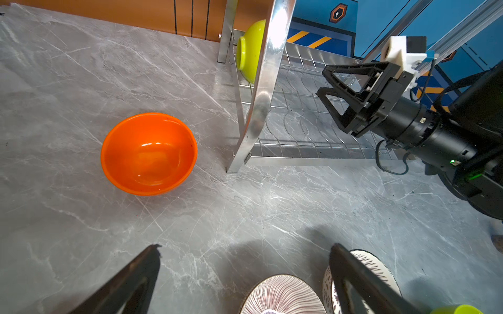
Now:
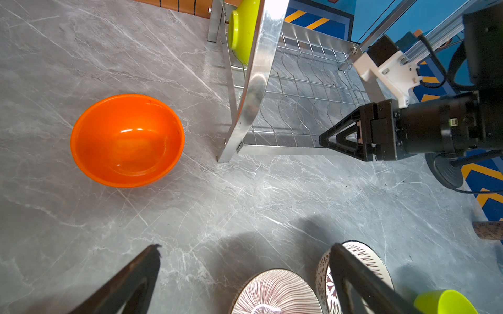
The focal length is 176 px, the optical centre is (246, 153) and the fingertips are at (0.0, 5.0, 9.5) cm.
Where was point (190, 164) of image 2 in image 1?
[201, 175]
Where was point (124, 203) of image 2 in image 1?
[142, 210]
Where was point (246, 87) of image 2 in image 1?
[253, 104]
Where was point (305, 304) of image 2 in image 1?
[311, 311]
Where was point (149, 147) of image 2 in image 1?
[165, 159]
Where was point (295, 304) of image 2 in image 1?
[302, 312]
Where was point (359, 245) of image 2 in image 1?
[365, 254]
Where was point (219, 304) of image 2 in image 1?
[227, 309]
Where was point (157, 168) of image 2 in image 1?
[172, 177]
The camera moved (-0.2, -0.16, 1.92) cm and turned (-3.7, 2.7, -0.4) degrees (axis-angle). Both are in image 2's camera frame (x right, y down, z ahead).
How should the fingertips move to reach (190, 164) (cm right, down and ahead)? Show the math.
Match in image 1: (201, 175)
Lens distortion: small
Corrected for the turn = (201, 175) rotated by (3.7, -2.7, 0.4) degrees = (192, 163)
Parallax in x = 192 - 190 = 2 px, too small to triangulate
Depth ≈ 26.8 cm
Right of the camera ≈ -8.5 cm
Down from the camera ≈ 1.5 cm
From the fingertips = (right, down, depth) - fingertips = (-8.5, 1.5, 26.8) - (0.0, 5.0, 9.5) = (-8.5, -3.5, 17.3) cm
Between the fingers? no
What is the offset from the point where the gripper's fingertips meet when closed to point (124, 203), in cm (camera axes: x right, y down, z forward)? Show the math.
Match in image 1: (142, 210)
Lens distortion: small
Corrected for the turn = (142, 210) rotated by (3.7, -2.7, 0.4) degrees = (132, 198)
Parallax in x = 132 - 124 = 8 px, too small to triangulate
Depth ≈ 22.2 cm
Right of the camera ≈ -15.3 cm
Down from the camera ≈ 5.8 cm
From the fingertips = (right, down, depth) - fingertips = (-15.3, 5.8, 22.2) - (0.0, 5.0, 9.5) = (-15.3, 0.8, 12.7) cm
Between the fingers? no
